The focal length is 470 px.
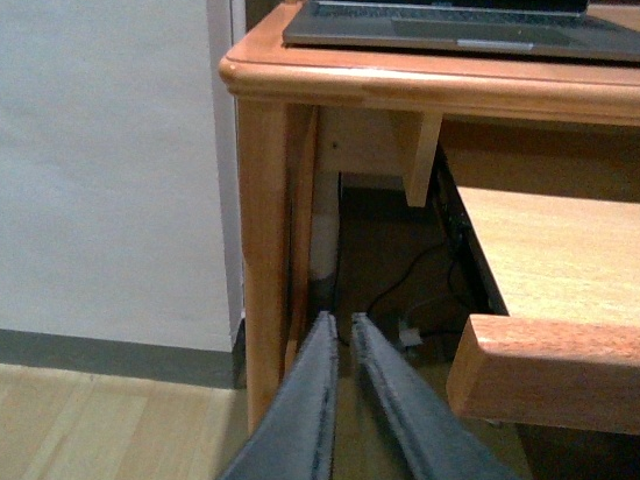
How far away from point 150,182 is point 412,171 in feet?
1.51

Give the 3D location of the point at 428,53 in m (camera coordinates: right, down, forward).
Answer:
(0.079, -0.136, 0.338)

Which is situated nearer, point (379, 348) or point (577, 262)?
point (379, 348)

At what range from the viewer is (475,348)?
190 mm

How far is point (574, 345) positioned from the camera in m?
0.19

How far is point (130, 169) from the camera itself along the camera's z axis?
26.33 inches

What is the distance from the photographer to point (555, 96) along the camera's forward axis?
0.30m

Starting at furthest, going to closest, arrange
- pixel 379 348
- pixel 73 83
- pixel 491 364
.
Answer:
pixel 73 83 > pixel 491 364 > pixel 379 348

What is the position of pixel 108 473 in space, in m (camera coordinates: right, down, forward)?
(-0.369, 0.407, 0.795)

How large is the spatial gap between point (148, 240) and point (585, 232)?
62.9cm

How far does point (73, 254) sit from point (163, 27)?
0.42m

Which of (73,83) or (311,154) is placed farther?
(311,154)

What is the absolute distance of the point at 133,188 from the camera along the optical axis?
687 mm

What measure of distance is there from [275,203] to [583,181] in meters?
0.24

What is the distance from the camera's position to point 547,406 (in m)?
0.20

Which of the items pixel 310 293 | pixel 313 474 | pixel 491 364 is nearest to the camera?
pixel 313 474

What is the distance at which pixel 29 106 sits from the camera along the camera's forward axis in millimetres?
620

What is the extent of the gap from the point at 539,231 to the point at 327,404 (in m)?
0.26

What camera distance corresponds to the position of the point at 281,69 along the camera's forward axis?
0.30 metres

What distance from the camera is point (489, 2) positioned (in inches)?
19.58

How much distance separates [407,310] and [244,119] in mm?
955

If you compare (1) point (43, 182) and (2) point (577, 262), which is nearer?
(2) point (577, 262)

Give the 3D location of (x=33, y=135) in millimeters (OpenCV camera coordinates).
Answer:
(-414, -150, 645)
